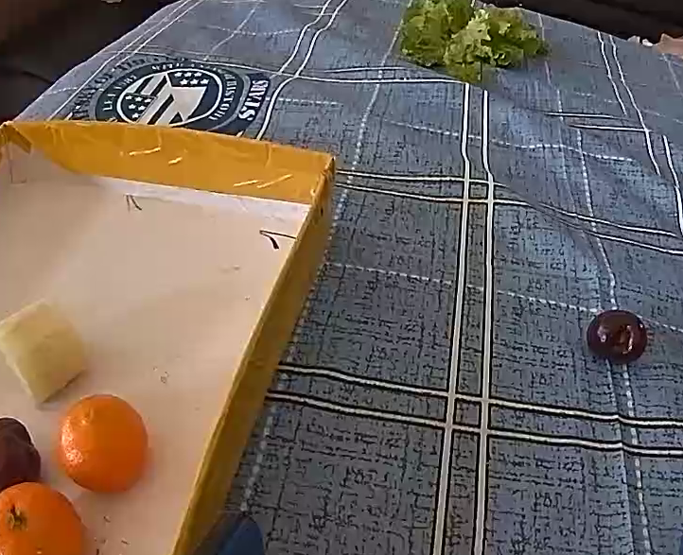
Which has more distance from the camera: point (90, 322) or point (499, 80)?
(1) point (90, 322) (2) point (499, 80)
=> 2
Which has more distance from the camera: point (598, 56) or point (76, 324)?
(1) point (598, 56) (2) point (76, 324)
=> 1
Which has more distance from the camera: point (496, 87) or point (569, 521)?
(1) point (496, 87) (2) point (569, 521)
=> 1
How far off is point (33, 294) from whoever took this picture?
(1) 26.5 cm (2) 55.7 cm (3) 12.6 cm
=> 1
